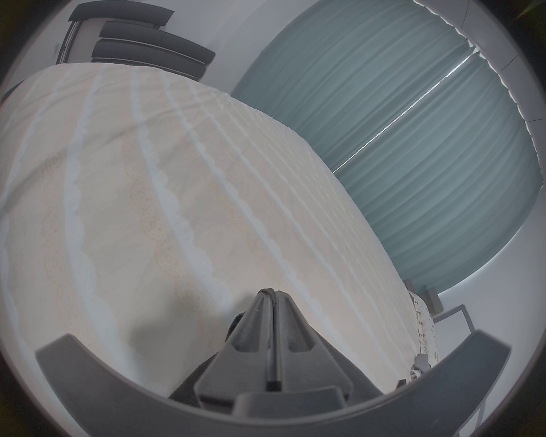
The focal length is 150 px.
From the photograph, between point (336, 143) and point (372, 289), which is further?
point (336, 143)

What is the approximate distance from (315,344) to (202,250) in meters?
0.102

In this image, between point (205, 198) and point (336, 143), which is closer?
point (205, 198)

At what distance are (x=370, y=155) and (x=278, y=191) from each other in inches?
47.83

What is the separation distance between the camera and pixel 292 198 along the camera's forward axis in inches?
11.00

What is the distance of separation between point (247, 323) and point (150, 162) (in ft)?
0.531

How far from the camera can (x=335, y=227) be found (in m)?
0.364

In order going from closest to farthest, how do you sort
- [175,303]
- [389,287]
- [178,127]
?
[175,303], [178,127], [389,287]

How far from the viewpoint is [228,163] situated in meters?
0.204

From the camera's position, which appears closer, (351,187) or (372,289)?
(372,289)

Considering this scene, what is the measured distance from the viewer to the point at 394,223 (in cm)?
107.4

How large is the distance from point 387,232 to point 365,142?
814mm

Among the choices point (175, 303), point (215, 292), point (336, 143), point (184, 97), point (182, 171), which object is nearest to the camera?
point (175, 303)

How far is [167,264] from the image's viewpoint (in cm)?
8.8

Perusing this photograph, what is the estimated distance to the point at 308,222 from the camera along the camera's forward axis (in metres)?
0.267

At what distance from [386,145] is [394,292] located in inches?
43.07

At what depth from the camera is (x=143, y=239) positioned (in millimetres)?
83

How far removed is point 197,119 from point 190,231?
0.223m

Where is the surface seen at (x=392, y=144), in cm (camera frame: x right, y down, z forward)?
(97.0, -59.9, 91.7)

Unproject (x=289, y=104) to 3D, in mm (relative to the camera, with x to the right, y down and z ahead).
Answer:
(173, -1131, 1242)

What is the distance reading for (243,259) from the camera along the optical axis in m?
0.135

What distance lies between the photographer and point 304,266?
18.9 centimetres

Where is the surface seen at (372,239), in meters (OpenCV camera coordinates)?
(0.542, 0.115, 0.707)
